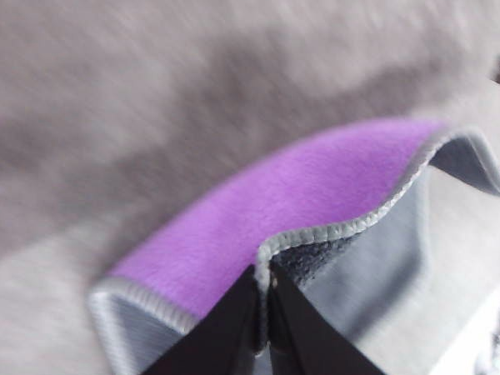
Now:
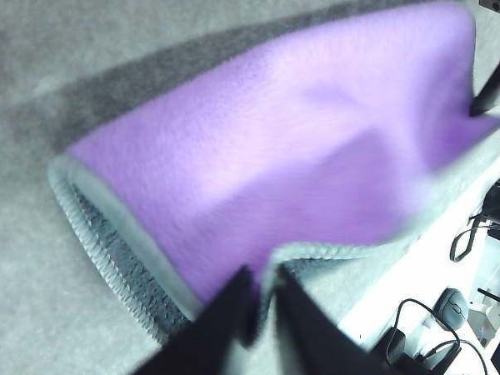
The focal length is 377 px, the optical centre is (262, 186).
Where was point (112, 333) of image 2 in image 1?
out of view
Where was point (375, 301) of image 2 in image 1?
out of view
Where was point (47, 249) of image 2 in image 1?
out of view
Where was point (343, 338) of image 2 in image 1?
on the gripper
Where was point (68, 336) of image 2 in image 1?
out of view
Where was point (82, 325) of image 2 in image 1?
out of view
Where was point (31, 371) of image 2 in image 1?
out of view
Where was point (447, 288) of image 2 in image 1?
out of view
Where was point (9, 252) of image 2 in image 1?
out of view
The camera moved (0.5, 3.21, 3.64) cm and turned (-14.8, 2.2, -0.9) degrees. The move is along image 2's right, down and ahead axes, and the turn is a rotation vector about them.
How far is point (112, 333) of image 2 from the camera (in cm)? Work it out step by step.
In image 1: out of view, so can't triangulate
Estimated depth ~ 17.5 cm
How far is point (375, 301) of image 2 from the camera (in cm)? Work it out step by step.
In image 1: out of view, so can't triangulate
Estimated depth ~ 40.9 cm
